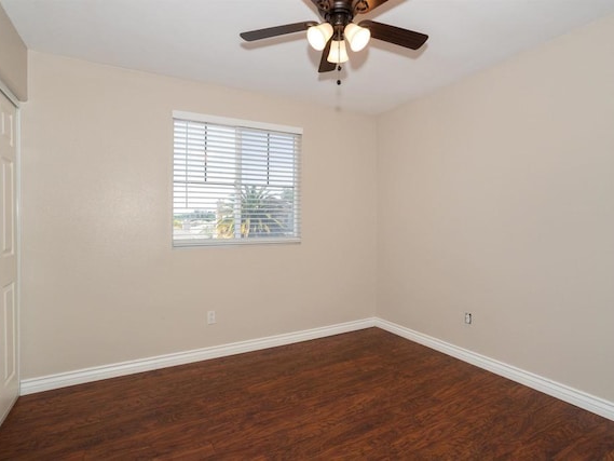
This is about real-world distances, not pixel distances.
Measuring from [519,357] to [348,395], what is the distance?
56.3 inches

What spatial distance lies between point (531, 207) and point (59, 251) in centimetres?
368

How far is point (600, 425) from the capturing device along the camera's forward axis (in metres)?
2.06

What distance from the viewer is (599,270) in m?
2.18

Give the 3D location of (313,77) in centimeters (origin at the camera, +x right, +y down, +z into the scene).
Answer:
(6, -139, 300)

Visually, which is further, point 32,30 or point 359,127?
point 359,127

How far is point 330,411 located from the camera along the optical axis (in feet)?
7.38

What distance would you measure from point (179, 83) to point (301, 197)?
157 cm

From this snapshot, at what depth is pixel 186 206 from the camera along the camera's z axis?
10.2ft

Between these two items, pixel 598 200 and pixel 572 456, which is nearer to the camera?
pixel 572 456

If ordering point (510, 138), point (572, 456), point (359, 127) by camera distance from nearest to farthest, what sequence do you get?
point (572, 456)
point (510, 138)
point (359, 127)

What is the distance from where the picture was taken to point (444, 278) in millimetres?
3271

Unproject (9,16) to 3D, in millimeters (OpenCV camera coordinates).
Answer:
(-1883, -1352, 2132)

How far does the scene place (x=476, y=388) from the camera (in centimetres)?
255

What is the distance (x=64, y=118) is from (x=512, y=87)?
3.55 m

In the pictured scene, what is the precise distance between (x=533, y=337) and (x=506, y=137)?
160 cm

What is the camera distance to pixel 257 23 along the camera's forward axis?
88.1 inches

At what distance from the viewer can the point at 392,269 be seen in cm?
390

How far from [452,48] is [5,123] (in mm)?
3190

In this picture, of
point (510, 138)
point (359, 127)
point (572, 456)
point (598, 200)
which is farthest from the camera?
point (359, 127)

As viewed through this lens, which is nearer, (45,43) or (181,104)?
(45,43)

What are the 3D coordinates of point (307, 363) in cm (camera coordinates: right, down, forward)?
(0, 121, 304)

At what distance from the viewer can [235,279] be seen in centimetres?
329
